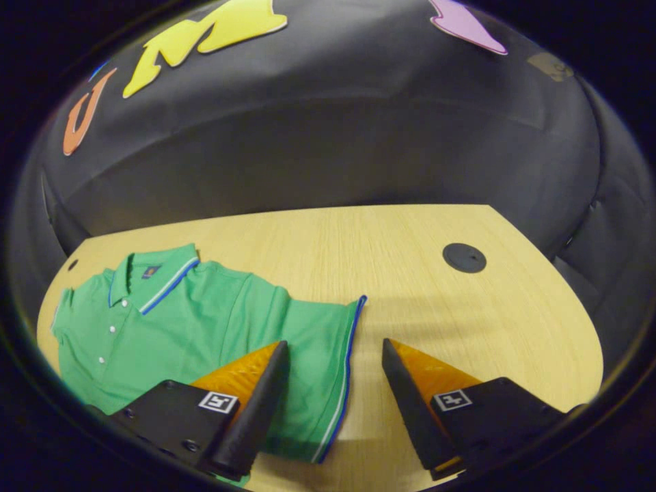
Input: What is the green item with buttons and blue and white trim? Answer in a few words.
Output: A polo shirt
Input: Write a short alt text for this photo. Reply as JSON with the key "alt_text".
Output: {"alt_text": "Wide-angle view past two gripper fingers of a green shirt lying on a light wooden table, with colourful letters on a black backdrop behind it."}
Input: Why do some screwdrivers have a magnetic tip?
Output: A magnetic tip holds steel screws in place so they are less likely to fall off while being positioned.
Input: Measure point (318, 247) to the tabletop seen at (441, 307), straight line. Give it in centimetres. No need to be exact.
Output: 15 cm
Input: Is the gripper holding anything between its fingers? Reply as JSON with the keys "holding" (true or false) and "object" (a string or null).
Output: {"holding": false, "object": null}
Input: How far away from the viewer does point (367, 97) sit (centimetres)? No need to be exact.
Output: 22 cm
